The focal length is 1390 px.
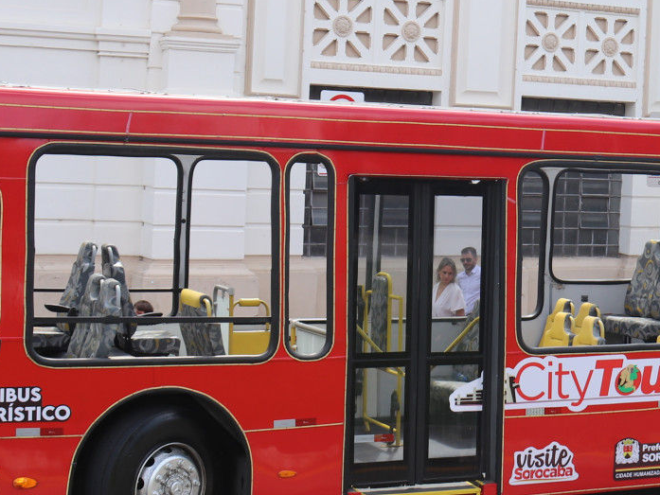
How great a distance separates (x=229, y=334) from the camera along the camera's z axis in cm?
866

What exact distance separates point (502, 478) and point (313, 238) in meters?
2.02

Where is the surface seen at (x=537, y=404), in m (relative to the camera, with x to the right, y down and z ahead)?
(1.38, 1.04, 9.24)

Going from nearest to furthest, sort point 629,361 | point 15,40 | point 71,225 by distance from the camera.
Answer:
point 71,225 < point 629,361 < point 15,40

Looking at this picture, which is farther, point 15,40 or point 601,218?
point 15,40

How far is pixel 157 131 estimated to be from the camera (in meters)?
8.47

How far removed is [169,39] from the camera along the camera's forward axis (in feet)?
54.6

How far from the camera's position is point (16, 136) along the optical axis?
26.9 ft

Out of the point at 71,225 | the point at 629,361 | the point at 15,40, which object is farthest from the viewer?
the point at 15,40

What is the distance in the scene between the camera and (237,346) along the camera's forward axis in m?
8.65

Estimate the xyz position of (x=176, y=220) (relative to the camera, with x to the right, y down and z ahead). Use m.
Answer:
(-0.92, -0.17, 8.61)

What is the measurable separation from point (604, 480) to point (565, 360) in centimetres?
91

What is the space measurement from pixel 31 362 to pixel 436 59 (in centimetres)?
1099

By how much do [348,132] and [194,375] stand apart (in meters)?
1.76

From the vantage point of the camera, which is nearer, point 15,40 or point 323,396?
point 323,396

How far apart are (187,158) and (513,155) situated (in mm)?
2166

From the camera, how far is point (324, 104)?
29.4 feet

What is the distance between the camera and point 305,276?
857cm

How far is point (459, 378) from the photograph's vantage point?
29.9 feet

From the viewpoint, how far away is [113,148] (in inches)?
331

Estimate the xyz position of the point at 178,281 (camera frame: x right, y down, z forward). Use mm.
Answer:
(-902, 200, 8618)

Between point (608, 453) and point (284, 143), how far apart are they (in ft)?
10.1
